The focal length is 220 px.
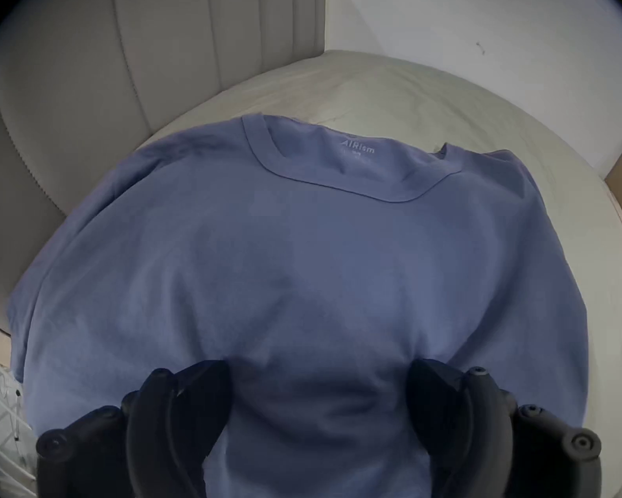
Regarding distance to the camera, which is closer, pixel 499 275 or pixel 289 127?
pixel 499 275

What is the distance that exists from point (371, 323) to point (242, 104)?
0.962 feet

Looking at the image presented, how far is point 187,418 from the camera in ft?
0.229

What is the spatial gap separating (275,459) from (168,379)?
76 millimetres

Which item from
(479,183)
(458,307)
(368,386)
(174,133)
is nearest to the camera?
(368,386)

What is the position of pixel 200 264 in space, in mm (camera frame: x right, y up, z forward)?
(-77, -10, 143)

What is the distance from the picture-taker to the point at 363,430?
0.315 feet

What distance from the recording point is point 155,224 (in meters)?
0.162

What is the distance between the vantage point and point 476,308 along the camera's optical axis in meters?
0.130

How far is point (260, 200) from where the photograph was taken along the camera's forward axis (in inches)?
6.66

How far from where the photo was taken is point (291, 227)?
156mm

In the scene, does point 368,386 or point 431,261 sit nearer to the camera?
point 368,386

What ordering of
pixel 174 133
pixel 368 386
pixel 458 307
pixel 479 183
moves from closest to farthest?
pixel 368 386 < pixel 458 307 < pixel 479 183 < pixel 174 133

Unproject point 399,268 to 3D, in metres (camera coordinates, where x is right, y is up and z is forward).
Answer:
(0.059, -0.012, 0.141)

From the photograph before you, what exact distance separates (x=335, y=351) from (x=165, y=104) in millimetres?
360

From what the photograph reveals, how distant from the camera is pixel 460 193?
0.570ft

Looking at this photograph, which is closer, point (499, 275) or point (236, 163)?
point (499, 275)

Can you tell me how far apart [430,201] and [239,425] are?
21.7cm

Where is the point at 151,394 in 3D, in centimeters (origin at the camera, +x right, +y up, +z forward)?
(-6.8, -5.9, 6.5)

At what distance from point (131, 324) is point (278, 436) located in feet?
0.408

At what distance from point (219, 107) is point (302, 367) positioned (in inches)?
12.57

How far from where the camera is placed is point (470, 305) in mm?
131

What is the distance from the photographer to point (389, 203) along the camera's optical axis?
17.3 cm
